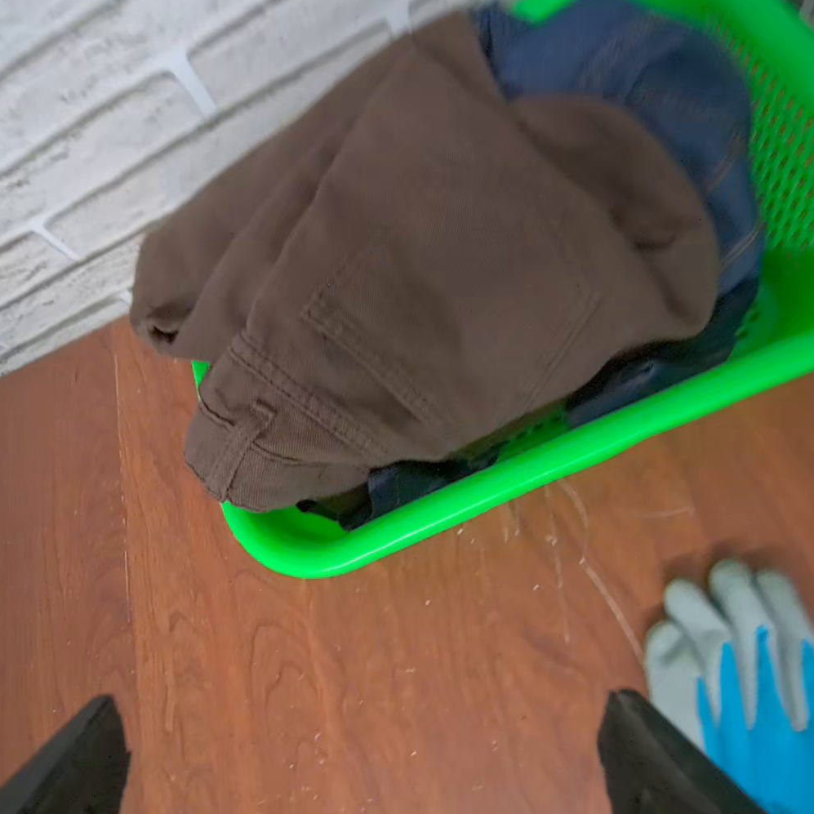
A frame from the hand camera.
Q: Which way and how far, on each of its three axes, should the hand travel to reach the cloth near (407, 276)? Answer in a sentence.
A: The end effector reaches the cloth near (407, 276) with its fingertips after moving 1.3 centimetres to the right, 2.7 centimetres up and 19.8 centimetres forward.
